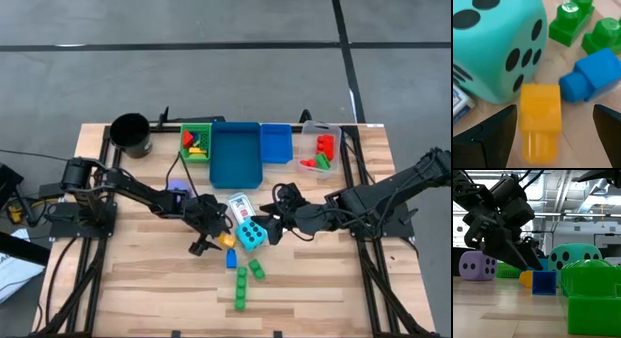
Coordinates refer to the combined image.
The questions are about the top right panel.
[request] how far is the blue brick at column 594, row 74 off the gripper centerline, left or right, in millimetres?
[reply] 33 millimetres right
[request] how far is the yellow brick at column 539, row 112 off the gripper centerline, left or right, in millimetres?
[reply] 13 millimetres left
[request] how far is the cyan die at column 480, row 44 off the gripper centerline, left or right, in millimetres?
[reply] 45 millimetres left
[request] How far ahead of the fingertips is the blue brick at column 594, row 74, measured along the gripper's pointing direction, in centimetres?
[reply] approx. 3 centimetres
